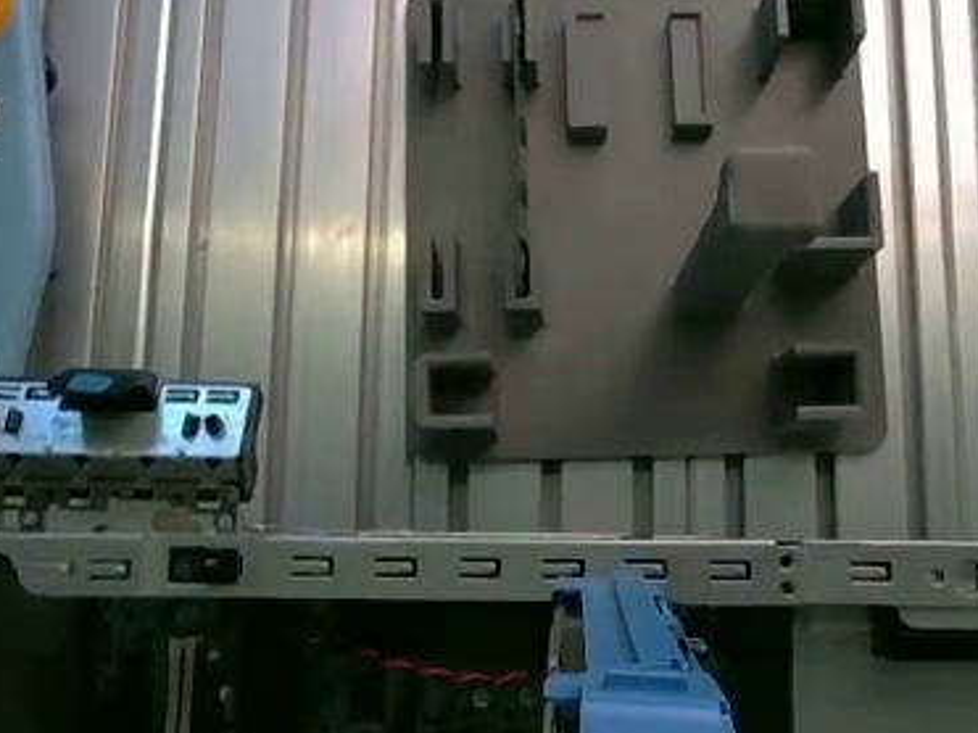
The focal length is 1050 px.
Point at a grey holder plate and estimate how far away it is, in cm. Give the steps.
Pixel: (644, 214)
Endpoints: (410, 220), (879, 209)
Apparent size = √((879 - 410)² + (220 - 209)²) = 469 px
Physical size ≈ 20.0 cm
Depth = focal length · physical size / apparent size = 1050 · 20.0 / 469 = 44.8 cm
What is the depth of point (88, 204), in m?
0.466
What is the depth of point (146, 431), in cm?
31.8
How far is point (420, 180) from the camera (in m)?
0.463
